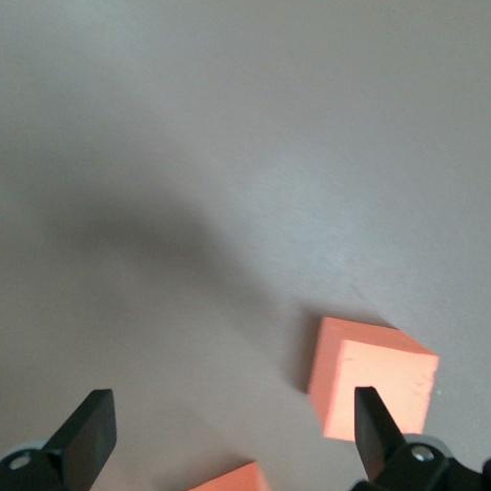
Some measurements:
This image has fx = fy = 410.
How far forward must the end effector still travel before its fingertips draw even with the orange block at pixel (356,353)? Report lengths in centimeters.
7.0 cm.

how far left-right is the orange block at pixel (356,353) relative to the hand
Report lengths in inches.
2.6 in right.

